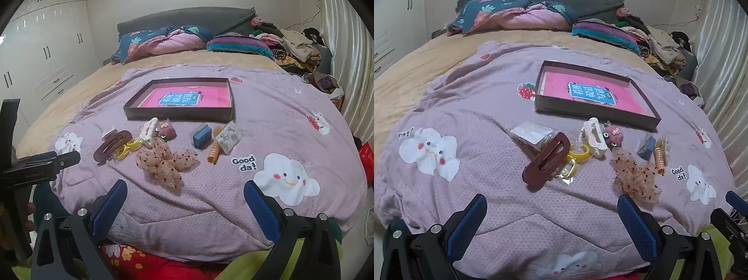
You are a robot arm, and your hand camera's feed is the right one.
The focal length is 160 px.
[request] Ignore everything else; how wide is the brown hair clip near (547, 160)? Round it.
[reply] about 3 cm
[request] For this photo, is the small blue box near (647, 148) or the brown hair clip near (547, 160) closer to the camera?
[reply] the brown hair clip
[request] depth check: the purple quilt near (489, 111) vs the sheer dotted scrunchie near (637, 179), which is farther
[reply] the purple quilt
